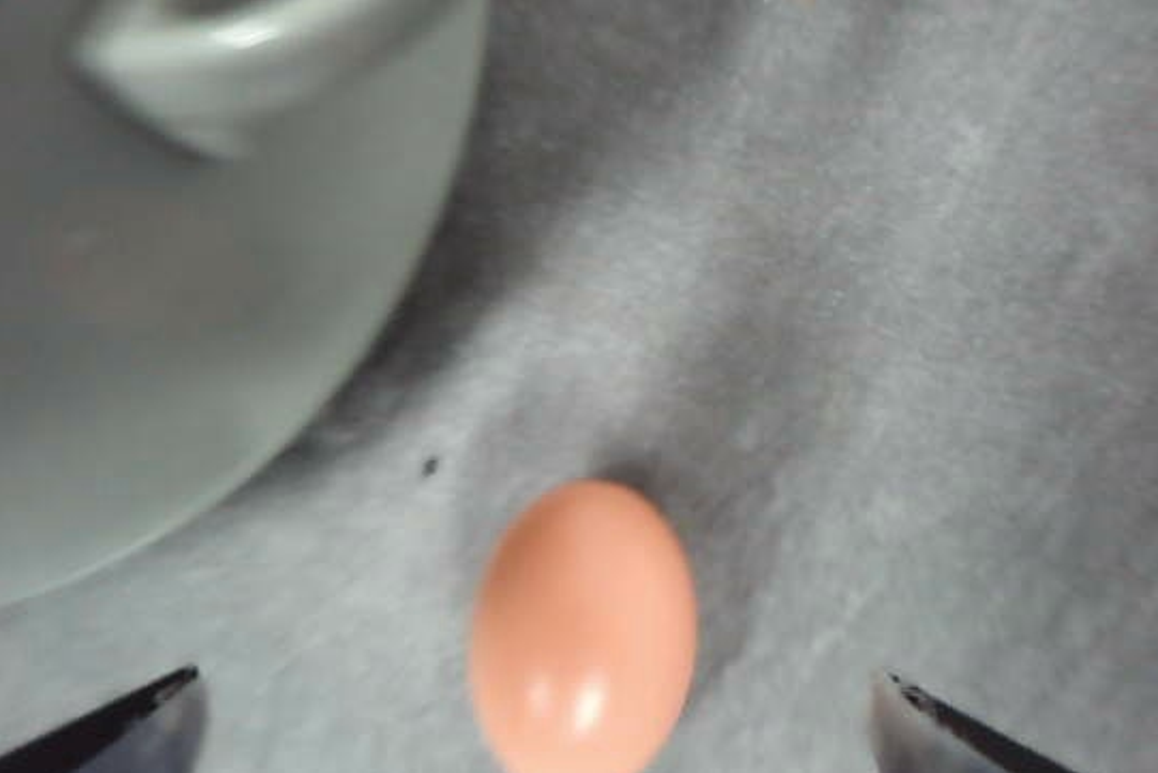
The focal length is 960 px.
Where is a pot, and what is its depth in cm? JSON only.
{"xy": [114, 277], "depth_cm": 12.1}
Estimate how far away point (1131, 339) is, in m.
0.194
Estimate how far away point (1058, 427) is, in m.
0.195
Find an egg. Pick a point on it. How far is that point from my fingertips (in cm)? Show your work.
Where the fingertips would meet: pixel (557, 695), depth ≈ 13.4 cm
Egg: pixel (583, 639), depth ≈ 16.9 cm
Forward = object depth − fingertip depth = 16.9 − 13.4 = 3.5 cm
Right of the fingertips ≈ 0.4 cm
Down from the fingertips ≈ -0.3 cm
Total distance = √(forward² + right² + down²) = √(3.5² + 0.4² + (-0.3)²) = 3.5 cm
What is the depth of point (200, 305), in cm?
13.7
